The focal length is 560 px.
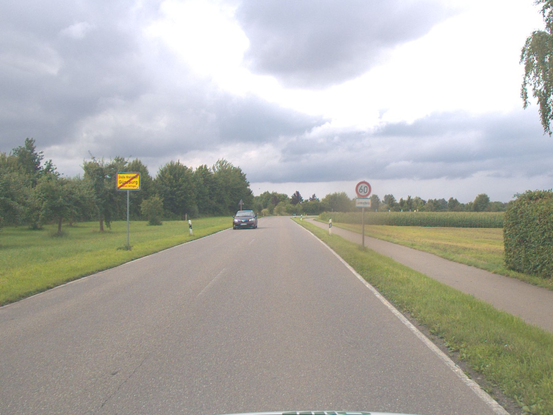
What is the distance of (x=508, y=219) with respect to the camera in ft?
59.5

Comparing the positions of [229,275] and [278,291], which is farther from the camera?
[229,275]

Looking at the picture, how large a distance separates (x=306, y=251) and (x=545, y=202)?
7.81 metres

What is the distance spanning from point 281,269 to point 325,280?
83.1 inches

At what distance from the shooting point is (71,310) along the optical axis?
335 inches

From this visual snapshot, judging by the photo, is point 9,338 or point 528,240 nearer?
point 9,338

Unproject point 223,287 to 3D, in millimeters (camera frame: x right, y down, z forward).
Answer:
(-995, 1452, 10618)

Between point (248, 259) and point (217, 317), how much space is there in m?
8.69

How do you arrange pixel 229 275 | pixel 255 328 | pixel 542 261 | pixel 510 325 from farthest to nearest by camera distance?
pixel 542 261 > pixel 229 275 > pixel 510 325 > pixel 255 328

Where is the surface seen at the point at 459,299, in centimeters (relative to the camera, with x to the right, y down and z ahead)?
(313, 150, 941)

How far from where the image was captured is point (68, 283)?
1190 centimetres

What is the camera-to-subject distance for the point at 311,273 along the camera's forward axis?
13105mm

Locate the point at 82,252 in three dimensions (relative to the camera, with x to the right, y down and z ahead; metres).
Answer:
(-7.46, 1.65, 21.72)

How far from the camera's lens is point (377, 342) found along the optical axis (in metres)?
6.37

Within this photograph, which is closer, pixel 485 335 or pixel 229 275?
pixel 485 335

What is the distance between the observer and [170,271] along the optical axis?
44.8ft

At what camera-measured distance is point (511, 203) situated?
18507 millimetres

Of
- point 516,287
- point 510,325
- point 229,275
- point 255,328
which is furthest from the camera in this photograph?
point 516,287

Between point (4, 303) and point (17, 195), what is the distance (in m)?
24.5

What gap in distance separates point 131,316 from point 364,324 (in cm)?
323

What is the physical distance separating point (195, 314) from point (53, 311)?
233cm

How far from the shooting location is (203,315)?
7.94 metres

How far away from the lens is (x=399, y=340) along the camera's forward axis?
6.59 metres
